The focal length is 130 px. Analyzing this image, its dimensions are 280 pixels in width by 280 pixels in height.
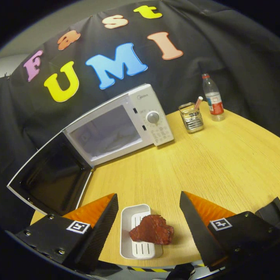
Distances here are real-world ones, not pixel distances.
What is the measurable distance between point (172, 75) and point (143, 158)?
0.630m

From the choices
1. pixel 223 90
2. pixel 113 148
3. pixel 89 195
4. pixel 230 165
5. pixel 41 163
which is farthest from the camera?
pixel 223 90

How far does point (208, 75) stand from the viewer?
34.6 cm

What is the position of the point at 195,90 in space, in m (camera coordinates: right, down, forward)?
(0.349, -0.366, 0.702)

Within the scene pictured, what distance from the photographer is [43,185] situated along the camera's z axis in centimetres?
27.2

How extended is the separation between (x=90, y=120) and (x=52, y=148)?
18.6 cm

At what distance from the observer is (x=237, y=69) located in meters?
0.414

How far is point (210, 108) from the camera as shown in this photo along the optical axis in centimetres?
41.0

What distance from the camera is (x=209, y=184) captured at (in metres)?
0.228

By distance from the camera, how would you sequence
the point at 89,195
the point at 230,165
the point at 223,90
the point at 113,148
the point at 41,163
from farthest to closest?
the point at 223,90 > the point at 113,148 > the point at 89,195 > the point at 41,163 > the point at 230,165

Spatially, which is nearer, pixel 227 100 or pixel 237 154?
pixel 237 154

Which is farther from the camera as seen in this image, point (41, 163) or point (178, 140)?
point (178, 140)

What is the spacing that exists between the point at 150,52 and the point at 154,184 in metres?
0.851

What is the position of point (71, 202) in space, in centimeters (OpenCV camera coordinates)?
(-23.6, 23.6, 33.6)

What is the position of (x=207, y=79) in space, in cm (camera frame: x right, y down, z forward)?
(22.8, -24.5, 35.2)

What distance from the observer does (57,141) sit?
411 millimetres

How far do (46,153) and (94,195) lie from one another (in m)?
0.230

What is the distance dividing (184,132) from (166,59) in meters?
0.591

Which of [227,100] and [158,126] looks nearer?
[158,126]

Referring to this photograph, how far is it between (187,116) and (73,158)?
0.477 m

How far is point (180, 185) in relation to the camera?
266 millimetres

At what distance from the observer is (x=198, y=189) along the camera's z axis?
9.06 inches

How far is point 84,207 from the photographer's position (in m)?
0.097
